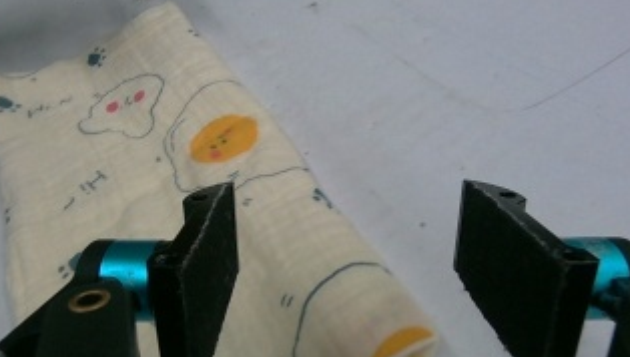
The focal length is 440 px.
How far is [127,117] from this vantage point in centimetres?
25.0

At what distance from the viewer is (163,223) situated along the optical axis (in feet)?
0.642

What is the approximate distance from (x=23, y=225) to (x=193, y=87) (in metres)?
0.113

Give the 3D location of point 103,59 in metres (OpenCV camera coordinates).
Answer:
(-0.142, -0.080, 0.292)

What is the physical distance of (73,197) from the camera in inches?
8.73

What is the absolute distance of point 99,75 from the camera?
28.4 cm

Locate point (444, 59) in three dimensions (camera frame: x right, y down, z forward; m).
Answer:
(0.072, -0.066, 0.248)

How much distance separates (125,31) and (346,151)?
0.187m

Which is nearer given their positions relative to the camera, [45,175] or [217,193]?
[217,193]

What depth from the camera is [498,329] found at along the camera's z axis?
8.6 centimetres

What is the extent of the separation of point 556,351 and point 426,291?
91 mm

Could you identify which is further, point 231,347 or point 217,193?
point 231,347

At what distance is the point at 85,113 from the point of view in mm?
261

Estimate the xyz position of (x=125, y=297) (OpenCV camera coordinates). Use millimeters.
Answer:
(-29, 18, 65)

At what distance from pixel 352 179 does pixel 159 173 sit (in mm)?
97

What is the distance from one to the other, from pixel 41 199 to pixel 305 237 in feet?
0.507

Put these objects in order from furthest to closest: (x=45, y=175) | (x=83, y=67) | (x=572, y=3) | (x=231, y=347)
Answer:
1. (x=83, y=67)
2. (x=572, y=3)
3. (x=45, y=175)
4. (x=231, y=347)

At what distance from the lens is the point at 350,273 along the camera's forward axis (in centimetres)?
14.6

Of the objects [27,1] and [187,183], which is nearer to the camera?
[187,183]

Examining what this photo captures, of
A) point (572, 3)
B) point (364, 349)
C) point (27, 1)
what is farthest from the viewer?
point (27, 1)

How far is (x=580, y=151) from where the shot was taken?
0.630ft

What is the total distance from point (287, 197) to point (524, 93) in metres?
0.133

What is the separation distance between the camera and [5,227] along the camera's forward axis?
0.219m
